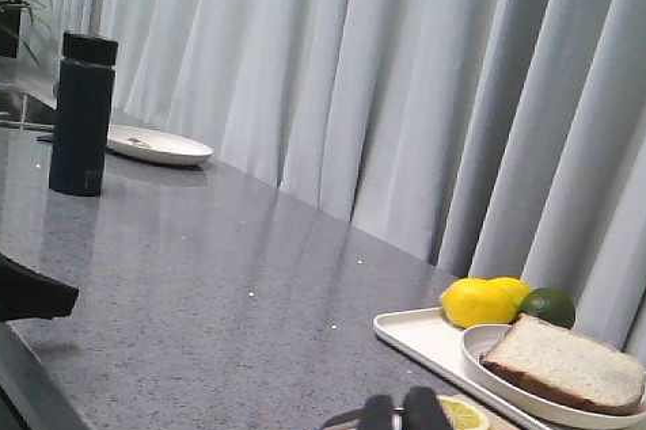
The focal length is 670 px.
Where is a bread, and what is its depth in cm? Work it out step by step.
Location: (557, 364)
Endpoints: (498, 342), (642, 395)
Span in pixels = √((642 − 498)² + (395 − 342)²) = 153 px
True span ≈ 13.6 cm
Distance from the camera = focal length × true span / span in pixels = 670 × 13.6 / 153 = 59.6 cm
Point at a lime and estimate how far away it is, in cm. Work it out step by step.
Location: (548, 303)
Endpoints: (526, 296), (575, 313)
Span in pixels = √((575 − 526)² + (313 − 296)²) = 52 px
True span ≈ 6.0 cm
Distance from the camera = focal length × true span / span in pixels = 670 × 6.0 / 52 = 77.3 cm
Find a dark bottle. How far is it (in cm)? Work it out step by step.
Location: (87, 75)
Endpoints: (73, 194), (91, 35)
Span in pixels = √((91 − 73)² + (194 − 35)²) = 160 px
True span ≈ 21.7 cm
Distance from the camera = focal length × true span / span in pixels = 670 × 21.7 / 160 = 90.9 cm
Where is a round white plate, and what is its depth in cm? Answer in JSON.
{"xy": [478, 337], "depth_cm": 72.0}
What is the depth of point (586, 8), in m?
0.92
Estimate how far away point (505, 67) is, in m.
0.99
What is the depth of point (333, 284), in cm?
84.9
